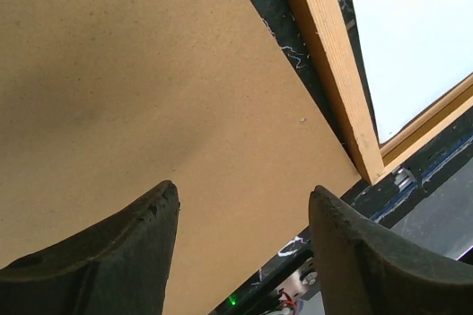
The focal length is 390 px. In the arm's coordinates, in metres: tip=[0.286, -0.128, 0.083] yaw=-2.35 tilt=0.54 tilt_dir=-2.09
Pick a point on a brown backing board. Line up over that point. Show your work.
Brown backing board: at (87, 78)
Spot straight below the gripper: (180, 105)
Offset right in the image ~ -0.037 m
Offset up in the image ~ 0.027 m
Image right, in the arm's axes = (cos(yaw), sin(yaw)) = (cos(-2.35), sin(-2.35)) = (-0.703, -0.711)
Image up, in the arm's axes = (-sin(yaw), cos(yaw)) = (0.711, -0.703)
Move = offset right * image right + offset up * image up = -0.037 * (-0.703, -0.711) + 0.027 * (0.711, -0.703) = (0.045, 0.007) m
Target = tip + move = (0.286, -0.128) + (0.045, 0.007) = (0.331, -0.121) m
Length of the move = sqrt(0.045**2 + 0.007**2) = 0.046 m
Lined up before moving (within 0.02 m)? 0.046 >= 0.02, so no
